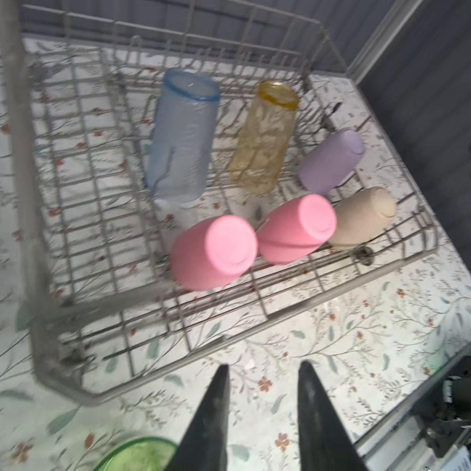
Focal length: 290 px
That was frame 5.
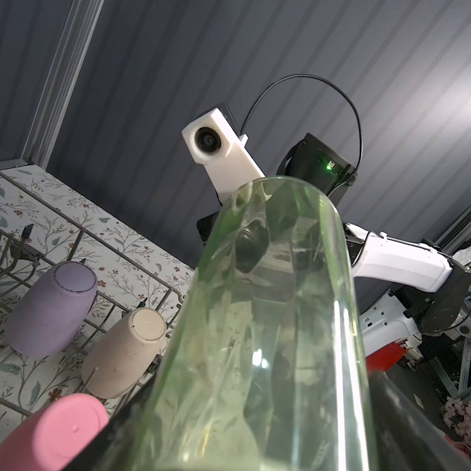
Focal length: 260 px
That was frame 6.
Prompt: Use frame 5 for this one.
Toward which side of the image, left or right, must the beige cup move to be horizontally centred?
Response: Left

